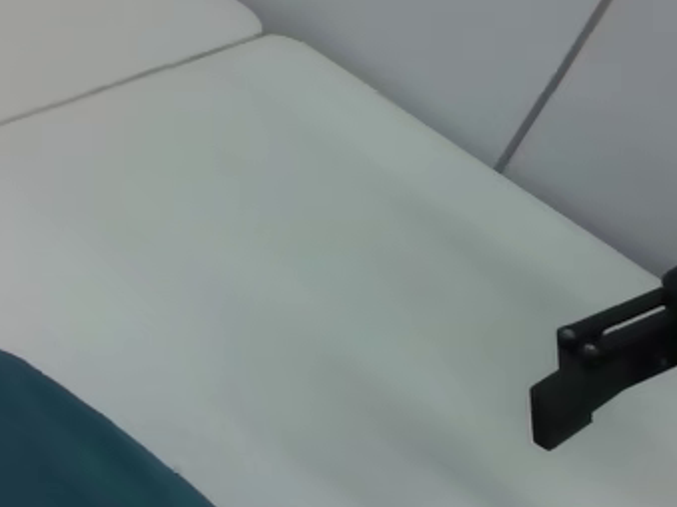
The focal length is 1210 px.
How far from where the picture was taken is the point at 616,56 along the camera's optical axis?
2.532ft

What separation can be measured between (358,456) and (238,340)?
7.4 cm

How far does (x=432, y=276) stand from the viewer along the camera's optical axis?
658 mm

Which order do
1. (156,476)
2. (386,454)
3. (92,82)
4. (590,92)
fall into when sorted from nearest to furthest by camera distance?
1. (156,476)
2. (386,454)
3. (92,82)
4. (590,92)

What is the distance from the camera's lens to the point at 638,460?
60.1cm

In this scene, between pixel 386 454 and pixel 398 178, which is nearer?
pixel 386 454

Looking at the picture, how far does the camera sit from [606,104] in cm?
78.4

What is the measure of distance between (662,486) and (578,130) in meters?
0.28

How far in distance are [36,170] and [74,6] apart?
0.638 ft

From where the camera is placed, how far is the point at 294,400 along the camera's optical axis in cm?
50.9

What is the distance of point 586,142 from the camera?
798 mm

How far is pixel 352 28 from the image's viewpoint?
84.0cm

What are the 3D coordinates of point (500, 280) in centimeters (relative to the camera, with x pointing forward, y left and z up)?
(69.2, -9.1, -1.5)

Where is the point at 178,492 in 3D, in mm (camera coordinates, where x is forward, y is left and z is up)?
(427, 57, -85)

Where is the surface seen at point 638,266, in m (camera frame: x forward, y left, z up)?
(0.798, -0.193, -0.009)

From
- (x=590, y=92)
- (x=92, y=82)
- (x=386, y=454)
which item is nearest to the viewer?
(x=386, y=454)

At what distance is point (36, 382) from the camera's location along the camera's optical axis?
43.9cm

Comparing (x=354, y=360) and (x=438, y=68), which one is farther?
(x=438, y=68)

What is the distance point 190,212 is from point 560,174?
30.9 centimetres

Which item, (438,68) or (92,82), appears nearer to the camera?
(92,82)

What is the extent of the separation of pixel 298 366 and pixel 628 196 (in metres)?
0.34

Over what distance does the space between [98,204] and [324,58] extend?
0.32 metres

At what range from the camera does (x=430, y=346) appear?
0.60 metres
